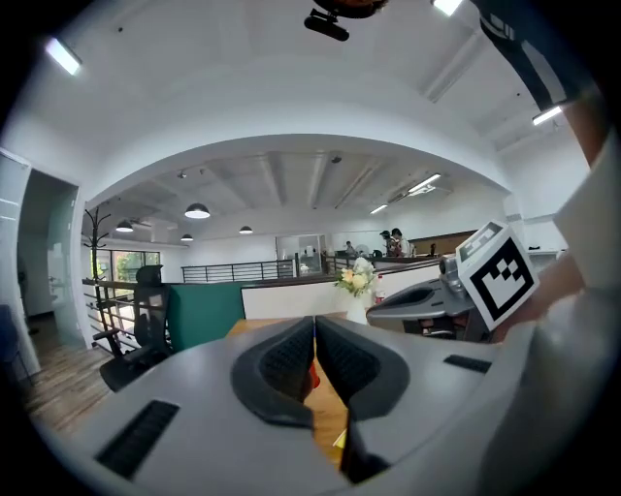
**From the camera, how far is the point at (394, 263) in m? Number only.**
1.97

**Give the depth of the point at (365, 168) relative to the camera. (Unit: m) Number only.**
3.39

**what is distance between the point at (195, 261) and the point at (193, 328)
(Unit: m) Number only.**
5.89

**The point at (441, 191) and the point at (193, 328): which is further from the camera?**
point at (441, 191)

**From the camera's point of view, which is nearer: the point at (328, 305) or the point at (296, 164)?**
point at (328, 305)

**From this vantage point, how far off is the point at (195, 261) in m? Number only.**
5.19

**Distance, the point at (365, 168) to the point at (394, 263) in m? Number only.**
2.70

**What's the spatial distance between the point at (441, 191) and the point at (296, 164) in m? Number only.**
4.51

